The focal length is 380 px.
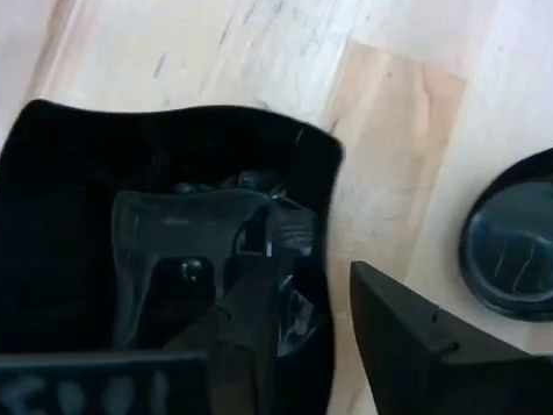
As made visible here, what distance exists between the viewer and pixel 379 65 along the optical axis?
136 mm

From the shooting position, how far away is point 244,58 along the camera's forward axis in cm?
13.8

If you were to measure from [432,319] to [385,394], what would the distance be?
0.022 m

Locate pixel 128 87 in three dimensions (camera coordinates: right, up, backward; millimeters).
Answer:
(-54, 44, -138)

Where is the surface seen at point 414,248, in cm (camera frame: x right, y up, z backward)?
(4.9, -1.4, -13.2)

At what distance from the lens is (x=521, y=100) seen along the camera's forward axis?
13.4cm

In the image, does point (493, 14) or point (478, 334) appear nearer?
point (478, 334)

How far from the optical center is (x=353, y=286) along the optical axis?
0.323 ft

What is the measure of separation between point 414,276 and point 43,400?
119 millimetres

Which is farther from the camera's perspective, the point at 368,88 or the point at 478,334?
the point at 368,88

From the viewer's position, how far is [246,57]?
0.138 meters

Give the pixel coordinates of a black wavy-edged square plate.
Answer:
(62, 230)

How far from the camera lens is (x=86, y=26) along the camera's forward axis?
0.140 metres

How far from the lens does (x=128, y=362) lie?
35mm

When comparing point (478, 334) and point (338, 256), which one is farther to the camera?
point (338, 256)

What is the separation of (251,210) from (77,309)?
0.212ft

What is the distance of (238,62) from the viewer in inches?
5.39

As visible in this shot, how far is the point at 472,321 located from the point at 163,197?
0.379 ft
